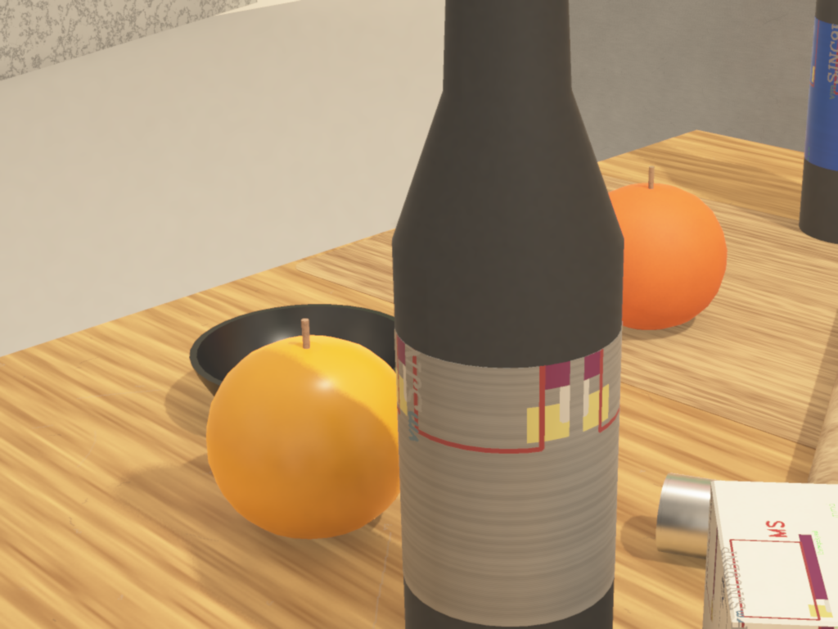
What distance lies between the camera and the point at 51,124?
13.897 ft

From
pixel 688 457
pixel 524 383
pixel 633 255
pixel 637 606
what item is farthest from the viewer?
pixel 633 255

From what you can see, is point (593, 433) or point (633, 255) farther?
point (633, 255)

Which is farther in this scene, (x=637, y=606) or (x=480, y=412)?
(x=637, y=606)

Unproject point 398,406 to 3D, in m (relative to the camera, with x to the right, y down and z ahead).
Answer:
(-0.005, 0.024, 0.383)

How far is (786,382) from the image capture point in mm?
609

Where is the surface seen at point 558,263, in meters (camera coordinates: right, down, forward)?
(0.034, -0.012, 0.346)

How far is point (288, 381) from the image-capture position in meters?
0.473

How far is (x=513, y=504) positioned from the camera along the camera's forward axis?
0.367m

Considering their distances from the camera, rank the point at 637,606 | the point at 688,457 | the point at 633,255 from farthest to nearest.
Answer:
the point at 633,255 > the point at 688,457 > the point at 637,606

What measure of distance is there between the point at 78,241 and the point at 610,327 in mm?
3006

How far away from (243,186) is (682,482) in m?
3.198

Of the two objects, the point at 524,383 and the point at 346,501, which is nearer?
the point at 524,383

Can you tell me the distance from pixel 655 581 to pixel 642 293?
0.187 meters

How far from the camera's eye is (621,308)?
371 millimetres

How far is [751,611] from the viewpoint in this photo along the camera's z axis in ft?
1.086

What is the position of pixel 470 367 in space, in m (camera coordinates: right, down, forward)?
(0.013, 0.013, 0.355)

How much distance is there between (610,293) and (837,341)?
0.320m

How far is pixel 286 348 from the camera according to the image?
489 millimetres

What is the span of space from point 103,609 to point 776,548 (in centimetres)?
22.2

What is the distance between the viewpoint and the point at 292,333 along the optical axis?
24.64 inches

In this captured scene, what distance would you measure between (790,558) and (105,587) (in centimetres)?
23.4

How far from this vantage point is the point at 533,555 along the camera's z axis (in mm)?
374
